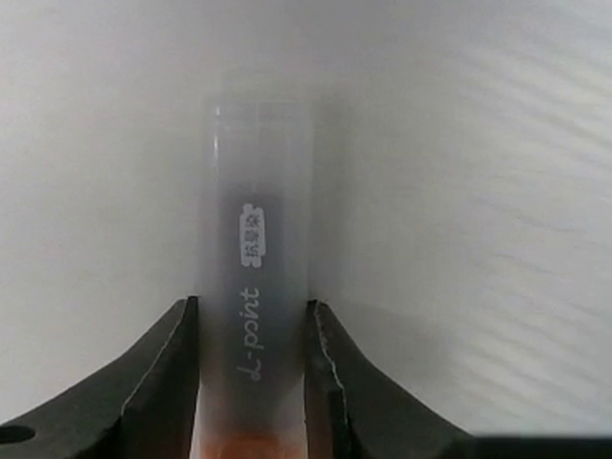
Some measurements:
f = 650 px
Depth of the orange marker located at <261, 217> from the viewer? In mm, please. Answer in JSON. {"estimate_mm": 135}
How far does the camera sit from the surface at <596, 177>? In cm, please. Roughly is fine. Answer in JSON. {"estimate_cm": 13}
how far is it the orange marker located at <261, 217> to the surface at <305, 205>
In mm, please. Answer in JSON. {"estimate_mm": 10}
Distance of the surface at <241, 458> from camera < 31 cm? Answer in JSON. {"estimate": true}
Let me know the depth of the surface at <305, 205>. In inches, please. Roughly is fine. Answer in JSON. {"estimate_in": 5}
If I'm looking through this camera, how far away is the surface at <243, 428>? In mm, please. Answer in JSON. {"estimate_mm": 141}
